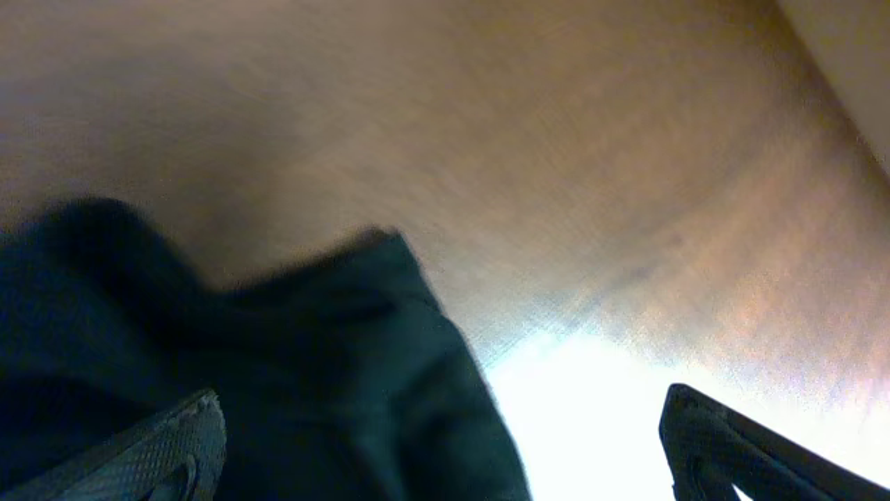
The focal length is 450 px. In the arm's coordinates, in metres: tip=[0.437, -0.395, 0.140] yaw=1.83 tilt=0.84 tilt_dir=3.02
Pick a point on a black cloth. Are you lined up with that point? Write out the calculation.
Black cloth: at (326, 348)
Spot straight below the gripper: (343, 402)
Offset right in the picture ≈ -0.009 m
Offset up in the picture ≈ 0.022 m
Picture right, in the arm's axes = (cos(yaw), sin(yaw)) = (cos(1.83), sin(1.83)) = (-0.256, 0.967)
Picture up, in the arm's axes = (-sin(yaw), cos(yaw)) = (-0.967, -0.256)
Move = offset right · picture right + offset up · picture up = -0.009 · (-0.256, 0.967) + 0.022 · (-0.967, -0.256) = (-0.019, -0.014) m
Goal = tip + move = (0.437, -0.395) + (-0.019, -0.014) = (0.418, -0.409) m
Distance to move = √((-0.019)² + (-0.014)²) = 0.024 m
Lined up (within 0.02 m)? 0.024 ≥ 0.02, so no
